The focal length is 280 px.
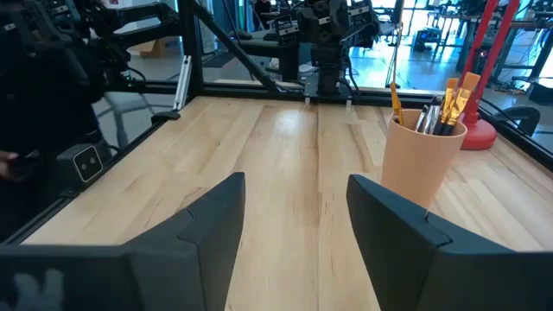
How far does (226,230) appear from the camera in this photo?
80 millimetres

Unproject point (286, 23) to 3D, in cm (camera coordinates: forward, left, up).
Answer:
(56.1, -2.4, 26.6)

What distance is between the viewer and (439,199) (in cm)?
39.4

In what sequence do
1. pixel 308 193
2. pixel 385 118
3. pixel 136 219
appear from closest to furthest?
pixel 136 219, pixel 308 193, pixel 385 118

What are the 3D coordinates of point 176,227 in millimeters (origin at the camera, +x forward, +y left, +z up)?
(65, 23, -17)

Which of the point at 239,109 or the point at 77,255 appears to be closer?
the point at 77,255

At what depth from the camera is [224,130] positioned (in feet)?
1.914

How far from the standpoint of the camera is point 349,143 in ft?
1.771

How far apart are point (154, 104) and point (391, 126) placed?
64.1cm

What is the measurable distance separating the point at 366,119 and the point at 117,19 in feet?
2.161

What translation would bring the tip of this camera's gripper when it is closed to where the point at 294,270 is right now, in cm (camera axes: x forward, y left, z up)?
(17.9, -1.0, -9.9)

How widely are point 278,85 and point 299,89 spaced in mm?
62

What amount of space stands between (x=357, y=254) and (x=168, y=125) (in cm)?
46.7

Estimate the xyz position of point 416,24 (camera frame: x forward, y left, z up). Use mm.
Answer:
(4733, -2429, 2245)

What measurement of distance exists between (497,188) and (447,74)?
4.486 meters

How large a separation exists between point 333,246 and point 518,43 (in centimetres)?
499.2

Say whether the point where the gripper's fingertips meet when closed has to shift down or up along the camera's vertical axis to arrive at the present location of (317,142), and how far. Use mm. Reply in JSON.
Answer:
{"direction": "up", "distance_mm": 44}

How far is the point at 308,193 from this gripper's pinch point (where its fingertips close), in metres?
0.299

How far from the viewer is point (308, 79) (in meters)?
0.821

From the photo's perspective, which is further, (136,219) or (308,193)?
(308,193)

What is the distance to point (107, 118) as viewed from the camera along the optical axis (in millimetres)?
664

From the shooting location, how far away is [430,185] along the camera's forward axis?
32.2 centimetres

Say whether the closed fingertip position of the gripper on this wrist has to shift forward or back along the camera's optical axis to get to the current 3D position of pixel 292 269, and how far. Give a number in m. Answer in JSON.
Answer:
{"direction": "forward", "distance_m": 0.180}

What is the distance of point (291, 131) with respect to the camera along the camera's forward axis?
0.584 m

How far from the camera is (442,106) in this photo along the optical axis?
31.6cm

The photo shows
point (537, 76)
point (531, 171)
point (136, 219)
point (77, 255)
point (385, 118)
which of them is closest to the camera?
point (77, 255)

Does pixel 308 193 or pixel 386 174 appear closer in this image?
pixel 386 174
